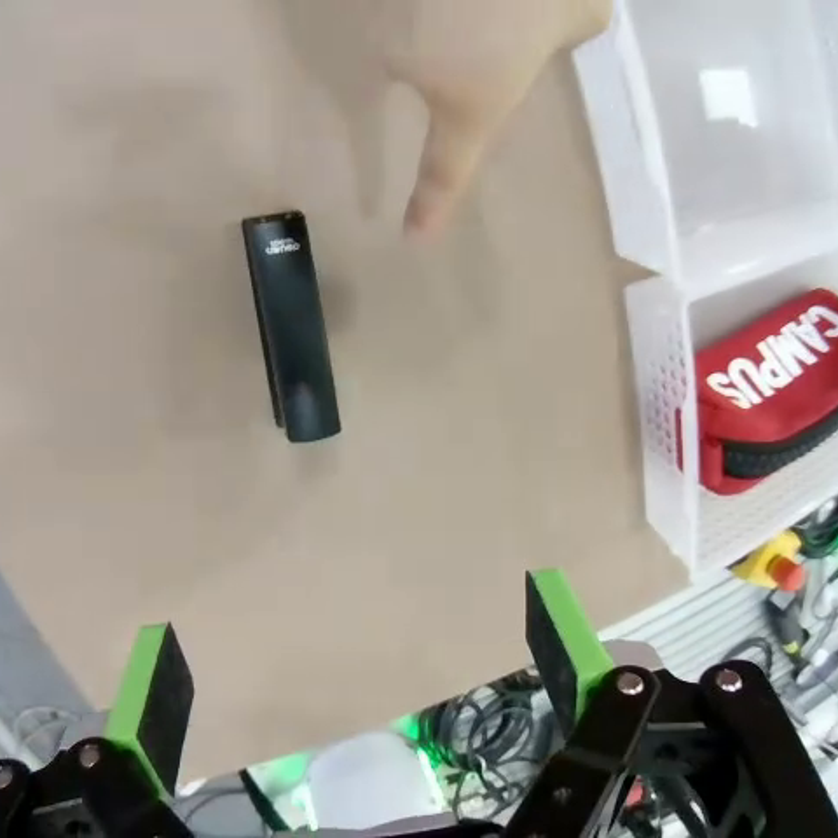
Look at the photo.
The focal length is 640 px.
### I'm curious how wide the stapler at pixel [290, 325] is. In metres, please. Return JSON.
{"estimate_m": 0.031}

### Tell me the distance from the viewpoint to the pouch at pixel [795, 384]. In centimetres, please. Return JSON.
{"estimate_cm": 36.5}

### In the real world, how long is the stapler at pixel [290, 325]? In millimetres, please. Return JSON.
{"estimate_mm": 113}

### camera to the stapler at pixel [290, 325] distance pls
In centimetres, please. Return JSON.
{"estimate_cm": 30.1}

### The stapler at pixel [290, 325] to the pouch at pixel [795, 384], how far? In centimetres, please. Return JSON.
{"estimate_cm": 35.2}

